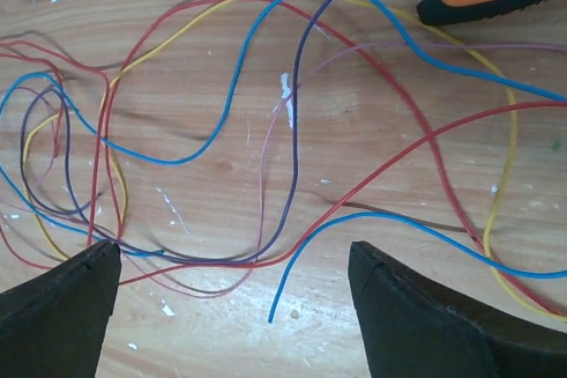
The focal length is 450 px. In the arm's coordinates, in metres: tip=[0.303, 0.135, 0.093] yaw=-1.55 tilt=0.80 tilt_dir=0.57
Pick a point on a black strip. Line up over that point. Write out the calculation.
Black strip: pixel (435, 13)
Spot straight below the gripper: (299, 203)
Gap right in the picture ~ 0.055 m
Gap up in the picture ~ 0.081 m
Picture right, in the arm's axes = (cos(yaw), sin(yaw)) = (cos(-1.55), sin(-1.55)) = (0.021, -1.000)
Picture up, in the arm's axes = (-sin(yaw), cos(yaw)) = (1.000, 0.021)
Move = gap right * picture right + gap up * picture up = 0.055 * (0.021, -1.000) + 0.081 * (1.000, 0.021) = (0.082, -0.053) m
New position = tip + move = (0.303, 0.135) + (0.082, -0.053) = (0.385, 0.082) m
Length of the move = sqrt(0.082**2 + (-0.053)**2) = 0.098 m
Already lined up (within 0.02 m)? 0.098 >= 0.02, so no
